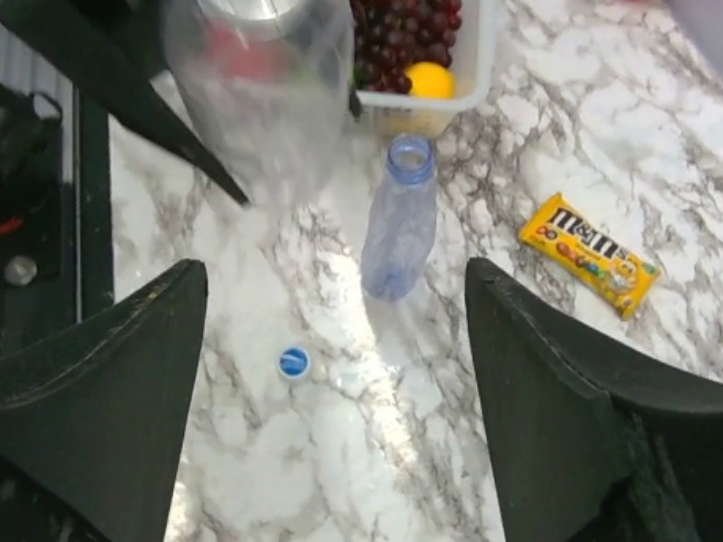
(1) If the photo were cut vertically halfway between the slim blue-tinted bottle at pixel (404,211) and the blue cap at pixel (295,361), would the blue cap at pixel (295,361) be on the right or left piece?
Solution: left
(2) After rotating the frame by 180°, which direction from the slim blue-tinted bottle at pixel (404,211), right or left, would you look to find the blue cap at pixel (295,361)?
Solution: right
